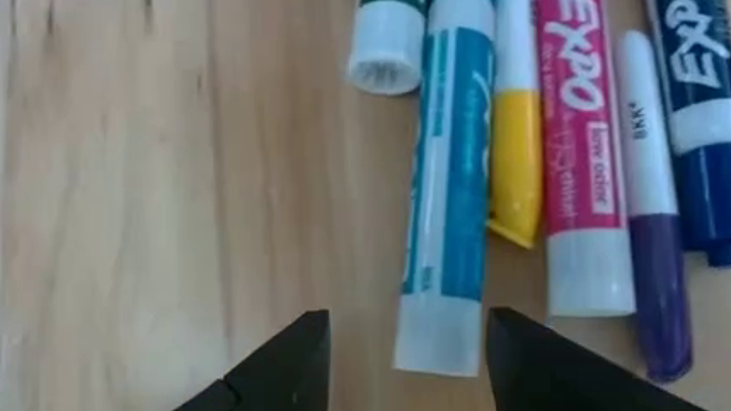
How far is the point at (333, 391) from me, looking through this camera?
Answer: 127 millimetres
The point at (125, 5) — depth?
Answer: 155 millimetres
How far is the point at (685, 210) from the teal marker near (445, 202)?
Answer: 58 millimetres
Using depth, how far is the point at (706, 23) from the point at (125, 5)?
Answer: 151 millimetres
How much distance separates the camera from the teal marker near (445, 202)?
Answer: 123 millimetres
